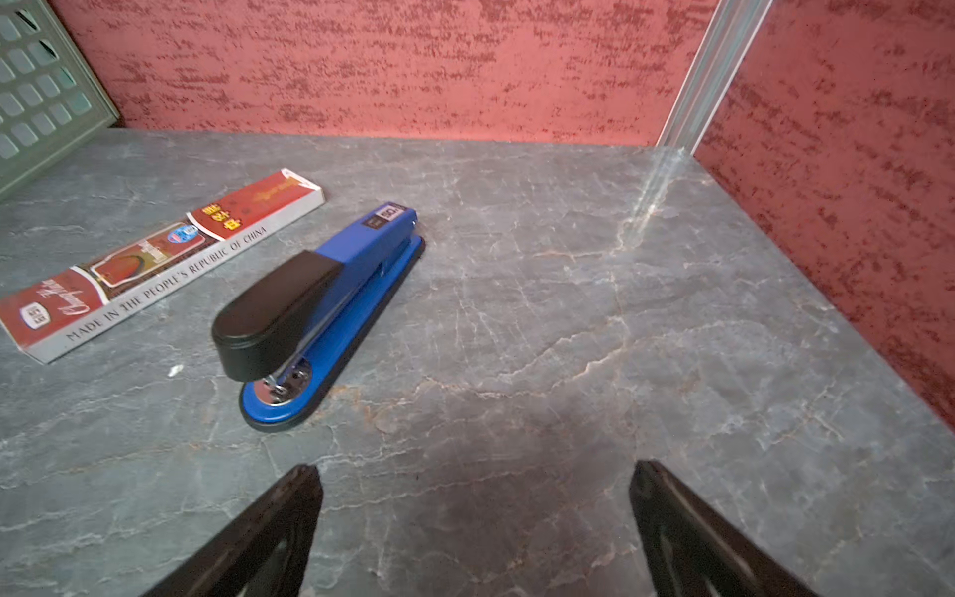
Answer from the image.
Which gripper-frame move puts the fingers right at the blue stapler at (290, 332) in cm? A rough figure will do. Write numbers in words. left: eight centimetres; up: zero centimetres; forward: seven centimetres
